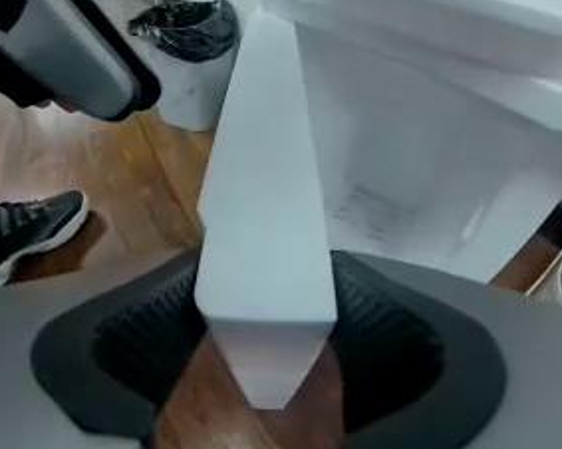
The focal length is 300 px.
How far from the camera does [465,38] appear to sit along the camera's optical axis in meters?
0.119

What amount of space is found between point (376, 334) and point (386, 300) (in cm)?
1.3

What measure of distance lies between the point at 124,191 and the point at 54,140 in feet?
1.068

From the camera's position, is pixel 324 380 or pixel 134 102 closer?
pixel 134 102

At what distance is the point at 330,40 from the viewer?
0.206 m

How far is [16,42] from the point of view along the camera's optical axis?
0.249 ft

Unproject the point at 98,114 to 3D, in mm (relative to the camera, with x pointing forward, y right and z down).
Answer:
(111, -80, -42)

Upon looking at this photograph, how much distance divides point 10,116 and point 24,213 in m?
0.562

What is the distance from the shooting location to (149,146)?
685 mm

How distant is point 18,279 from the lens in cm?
47.9

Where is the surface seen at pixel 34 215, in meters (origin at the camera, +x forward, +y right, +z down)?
(0.488, -0.461, 0.019)

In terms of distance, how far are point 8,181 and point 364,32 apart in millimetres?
841

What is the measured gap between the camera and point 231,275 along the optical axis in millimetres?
99

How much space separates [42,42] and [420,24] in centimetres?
18.8

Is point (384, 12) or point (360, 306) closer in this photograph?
point (360, 306)

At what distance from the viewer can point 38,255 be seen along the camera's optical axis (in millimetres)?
511

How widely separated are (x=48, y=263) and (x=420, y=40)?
2.173 feet

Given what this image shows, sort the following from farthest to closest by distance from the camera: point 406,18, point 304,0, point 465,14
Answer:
point 304,0, point 406,18, point 465,14

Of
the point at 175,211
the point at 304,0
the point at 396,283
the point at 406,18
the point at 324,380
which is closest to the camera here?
the point at 396,283

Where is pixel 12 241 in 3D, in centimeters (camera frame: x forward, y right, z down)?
(45.4, -47.5, 7.1)

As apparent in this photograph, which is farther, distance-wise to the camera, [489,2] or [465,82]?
[465,82]

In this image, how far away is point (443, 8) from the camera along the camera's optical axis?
0.368 ft

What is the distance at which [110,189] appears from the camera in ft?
1.980
